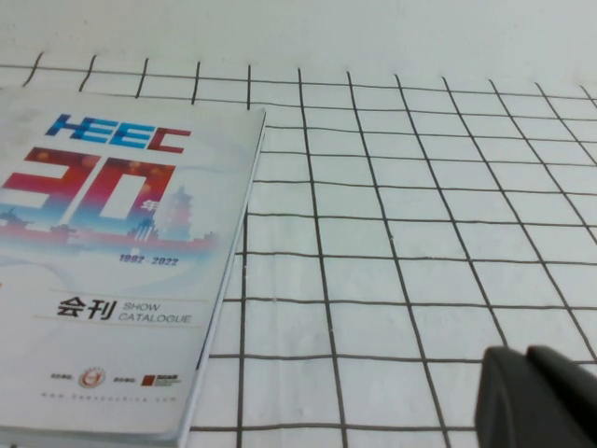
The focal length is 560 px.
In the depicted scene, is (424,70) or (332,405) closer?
(332,405)

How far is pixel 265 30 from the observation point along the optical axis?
53.5cm

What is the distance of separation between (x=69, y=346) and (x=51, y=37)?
37.0 centimetres

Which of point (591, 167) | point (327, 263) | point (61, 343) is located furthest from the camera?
point (591, 167)

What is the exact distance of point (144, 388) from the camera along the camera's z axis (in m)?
0.256

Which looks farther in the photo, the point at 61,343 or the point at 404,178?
the point at 404,178

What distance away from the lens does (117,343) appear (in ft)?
0.903

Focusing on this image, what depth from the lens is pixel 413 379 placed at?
293 mm

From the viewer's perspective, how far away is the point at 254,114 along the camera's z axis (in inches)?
18.87

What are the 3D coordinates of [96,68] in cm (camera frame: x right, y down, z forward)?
(-18.3, -15.3, 52.1)

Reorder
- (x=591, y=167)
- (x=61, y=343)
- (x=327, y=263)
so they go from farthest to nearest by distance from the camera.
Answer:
(x=591, y=167) → (x=327, y=263) → (x=61, y=343)

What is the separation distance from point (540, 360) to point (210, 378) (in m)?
0.200

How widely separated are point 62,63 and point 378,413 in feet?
1.418

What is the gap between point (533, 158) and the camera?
0.479m

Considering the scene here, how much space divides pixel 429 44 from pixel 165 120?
274 mm

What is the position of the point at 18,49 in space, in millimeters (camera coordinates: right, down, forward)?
(-261, -175, 534)

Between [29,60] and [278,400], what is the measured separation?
41.8cm

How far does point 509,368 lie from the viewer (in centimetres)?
10.3

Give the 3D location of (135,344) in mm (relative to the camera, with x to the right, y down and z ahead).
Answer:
(-78, 53, 275)

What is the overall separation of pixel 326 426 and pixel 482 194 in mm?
239

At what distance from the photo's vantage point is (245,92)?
0.516 meters

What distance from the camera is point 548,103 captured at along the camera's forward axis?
55.9 centimetres
